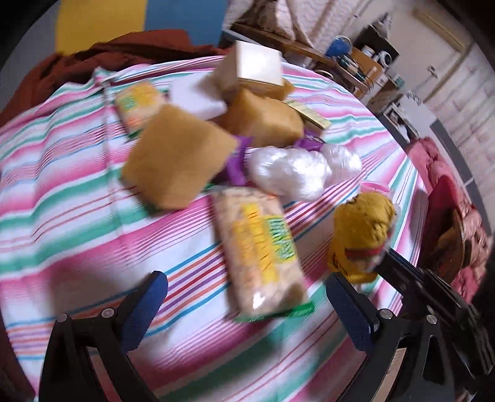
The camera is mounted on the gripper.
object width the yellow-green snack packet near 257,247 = 5.3 cm
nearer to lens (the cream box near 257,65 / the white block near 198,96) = the cream box
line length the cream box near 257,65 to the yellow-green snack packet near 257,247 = 17.6 cm
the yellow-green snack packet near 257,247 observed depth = 12.7 cm
